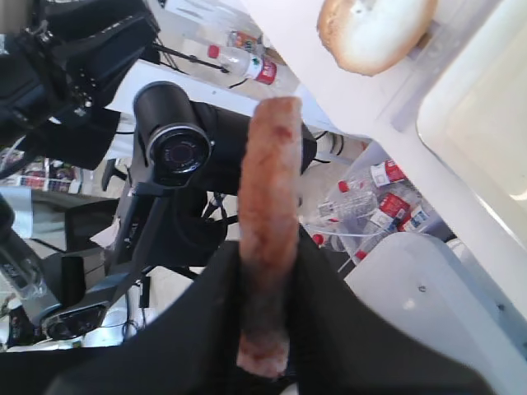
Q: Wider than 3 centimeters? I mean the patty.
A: No
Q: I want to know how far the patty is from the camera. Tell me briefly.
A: 10.1 centimeters from the camera.
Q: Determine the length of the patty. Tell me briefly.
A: 8.0 centimeters, roughly.
